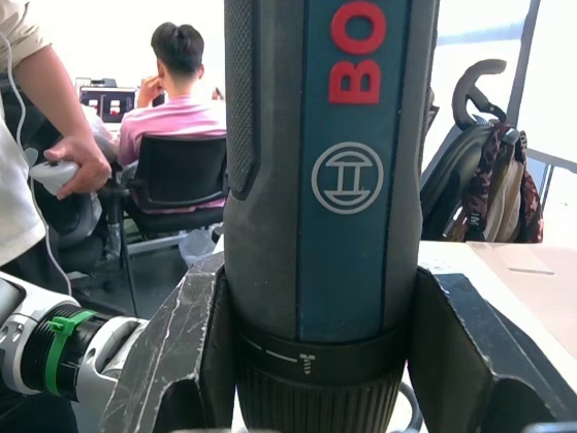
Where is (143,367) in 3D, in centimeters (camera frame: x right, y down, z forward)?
(-2.2, 2.3, 6.1)

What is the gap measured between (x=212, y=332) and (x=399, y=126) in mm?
44

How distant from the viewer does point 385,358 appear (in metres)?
0.078

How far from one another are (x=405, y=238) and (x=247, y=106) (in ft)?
0.115

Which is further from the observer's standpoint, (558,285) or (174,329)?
(558,285)

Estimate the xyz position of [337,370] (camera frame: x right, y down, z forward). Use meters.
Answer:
(0.009, 0.029, 0.076)

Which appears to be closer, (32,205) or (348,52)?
(348,52)

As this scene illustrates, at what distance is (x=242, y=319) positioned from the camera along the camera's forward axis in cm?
7.7

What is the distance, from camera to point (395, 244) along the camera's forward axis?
0.070 m

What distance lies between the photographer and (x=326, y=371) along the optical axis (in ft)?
0.248

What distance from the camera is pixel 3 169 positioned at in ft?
1.973

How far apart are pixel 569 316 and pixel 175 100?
1.402m

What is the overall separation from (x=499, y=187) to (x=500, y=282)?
0.461m

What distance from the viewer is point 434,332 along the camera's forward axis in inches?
2.85

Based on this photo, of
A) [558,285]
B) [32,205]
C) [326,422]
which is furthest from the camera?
[32,205]

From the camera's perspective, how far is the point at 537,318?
1.493ft

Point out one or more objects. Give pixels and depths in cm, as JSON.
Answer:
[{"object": "dark grey pen-shaped electric screwdriver", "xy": [354, 179], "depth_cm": 6.4}]

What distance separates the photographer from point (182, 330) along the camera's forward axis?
64 mm
